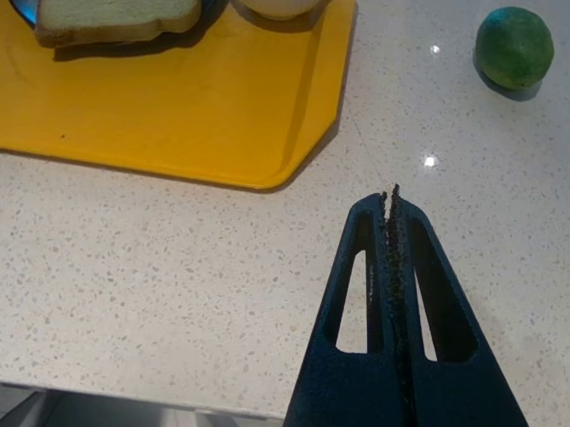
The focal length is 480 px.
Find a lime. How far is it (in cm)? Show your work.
Pixel: (513, 38)
Endpoints: (477, 33), (550, 63)
Span in the image = √((550 − 477)² + (63 − 33)²) = 79 px
Real span ≈ 7.1 cm
Distance from the camera = focal length × real span ÷ span in the image = 480 × 7.1 ÷ 79 = 43.1 cm
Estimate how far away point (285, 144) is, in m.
0.409
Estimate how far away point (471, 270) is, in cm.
37.9
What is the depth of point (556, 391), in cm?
34.4
